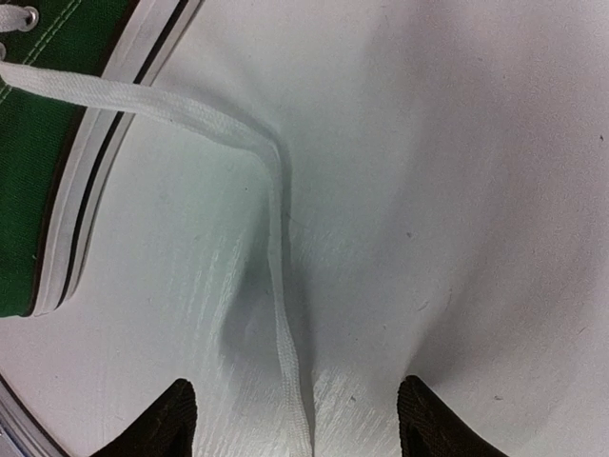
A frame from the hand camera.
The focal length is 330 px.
**Question:** Could you tell me the side and height adjustment to line the gripper up with the green shoe at 58,147?
**Answer:** Correction is 8.6 cm left and 7.2 cm up.

**Question:** How far ahead of the fingertips, in the direction they point, is the green shoe at 58,147?
**Answer:** Approx. 3.4 cm.

